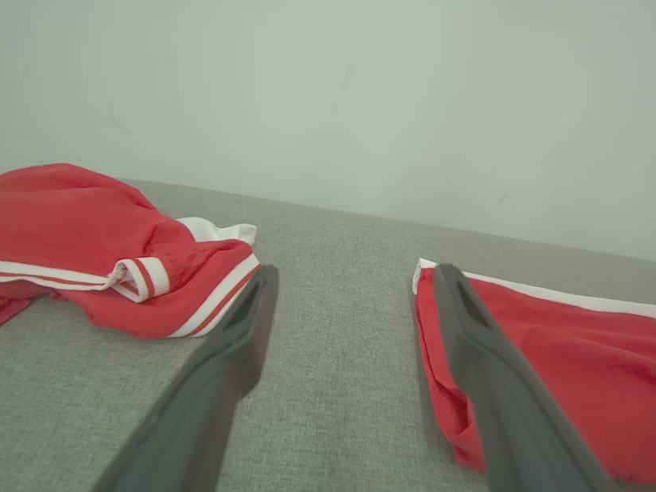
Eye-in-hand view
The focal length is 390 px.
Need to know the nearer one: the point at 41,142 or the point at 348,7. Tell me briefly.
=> Closer: the point at 348,7
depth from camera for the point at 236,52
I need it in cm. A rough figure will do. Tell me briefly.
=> I'd say 54 centimeters.
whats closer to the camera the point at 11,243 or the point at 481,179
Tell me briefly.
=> The point at 11,243 is nearer the lens.
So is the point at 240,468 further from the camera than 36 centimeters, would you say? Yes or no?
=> No
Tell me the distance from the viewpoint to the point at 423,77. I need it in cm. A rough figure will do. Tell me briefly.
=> The point at 423,77 sits about 54 centimeters away.
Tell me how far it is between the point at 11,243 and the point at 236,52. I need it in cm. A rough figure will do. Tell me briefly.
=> My estimate is 40 centimeters.
